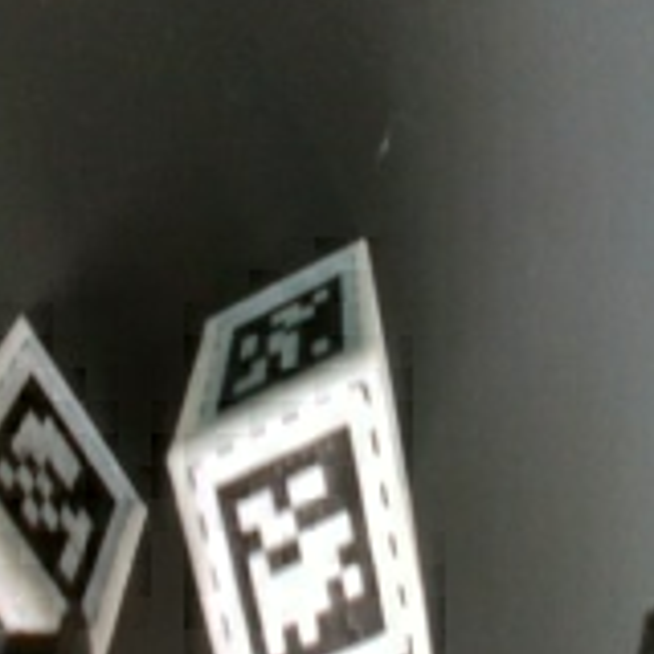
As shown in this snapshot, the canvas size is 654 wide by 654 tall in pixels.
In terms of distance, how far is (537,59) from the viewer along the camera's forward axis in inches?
4.34

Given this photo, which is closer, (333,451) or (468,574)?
(333,451)

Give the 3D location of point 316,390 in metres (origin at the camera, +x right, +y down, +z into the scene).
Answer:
(-0.001, 0.005, 0.089)

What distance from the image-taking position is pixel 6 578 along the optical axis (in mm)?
95

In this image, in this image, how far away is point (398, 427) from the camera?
12.3 centimetres

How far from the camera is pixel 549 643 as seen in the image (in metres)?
0.133

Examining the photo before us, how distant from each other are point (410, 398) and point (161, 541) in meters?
0.052

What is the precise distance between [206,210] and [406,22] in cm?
3.9

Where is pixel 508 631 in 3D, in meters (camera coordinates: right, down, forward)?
(0.037, 0.035, 0.132)

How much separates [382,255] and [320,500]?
0.034 metres

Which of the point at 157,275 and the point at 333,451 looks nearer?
the point at 333,451

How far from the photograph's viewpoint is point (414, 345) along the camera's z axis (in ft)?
0.393

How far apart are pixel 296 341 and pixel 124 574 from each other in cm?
4.1

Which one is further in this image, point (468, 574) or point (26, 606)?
point (468, 574)

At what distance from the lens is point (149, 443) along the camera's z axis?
0.404ft

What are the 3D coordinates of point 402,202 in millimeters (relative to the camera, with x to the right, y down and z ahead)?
(13, -12, 115)

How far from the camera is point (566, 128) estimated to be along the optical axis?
112 millimetres

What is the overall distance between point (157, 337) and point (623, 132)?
0.085m

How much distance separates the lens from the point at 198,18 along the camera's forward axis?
10.8 cm

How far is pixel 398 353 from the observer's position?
0.394ft
